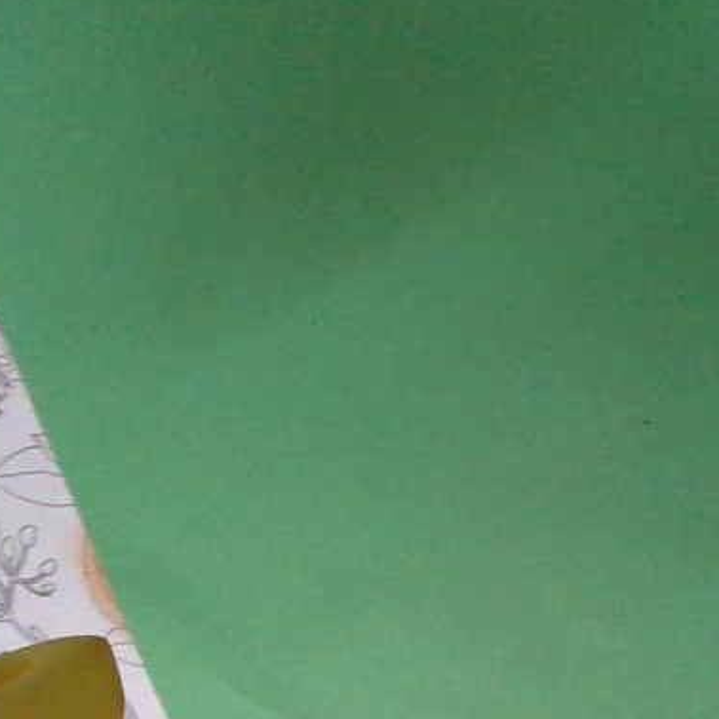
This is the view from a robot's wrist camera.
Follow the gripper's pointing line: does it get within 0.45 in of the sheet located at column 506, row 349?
Nope
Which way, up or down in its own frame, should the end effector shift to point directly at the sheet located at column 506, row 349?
Up
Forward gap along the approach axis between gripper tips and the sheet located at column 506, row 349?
1.7 in
